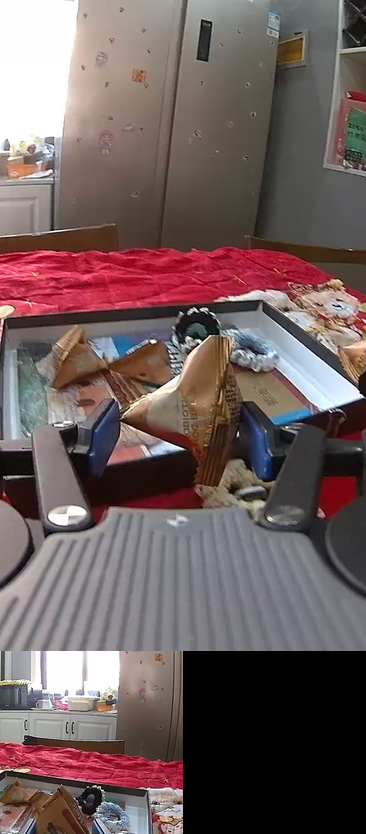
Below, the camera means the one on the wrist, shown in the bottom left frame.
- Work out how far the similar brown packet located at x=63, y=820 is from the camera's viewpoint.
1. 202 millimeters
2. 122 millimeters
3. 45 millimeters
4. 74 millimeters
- 2
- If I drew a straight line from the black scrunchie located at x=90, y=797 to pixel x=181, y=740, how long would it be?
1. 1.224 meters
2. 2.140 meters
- 1
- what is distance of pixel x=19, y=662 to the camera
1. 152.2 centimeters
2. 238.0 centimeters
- 2
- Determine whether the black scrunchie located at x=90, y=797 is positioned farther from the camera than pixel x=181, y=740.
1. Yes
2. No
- 2
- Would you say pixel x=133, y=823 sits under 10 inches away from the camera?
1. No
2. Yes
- 1
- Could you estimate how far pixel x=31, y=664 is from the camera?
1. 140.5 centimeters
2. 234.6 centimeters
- 2
